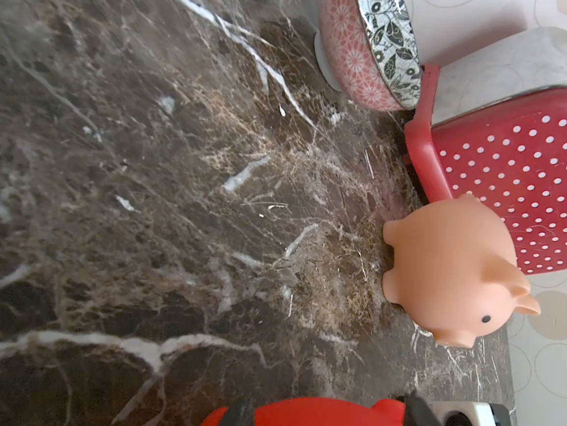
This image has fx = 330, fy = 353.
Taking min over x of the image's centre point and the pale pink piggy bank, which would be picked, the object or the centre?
the centre
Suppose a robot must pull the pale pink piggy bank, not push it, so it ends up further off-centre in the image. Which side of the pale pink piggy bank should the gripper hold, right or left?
right
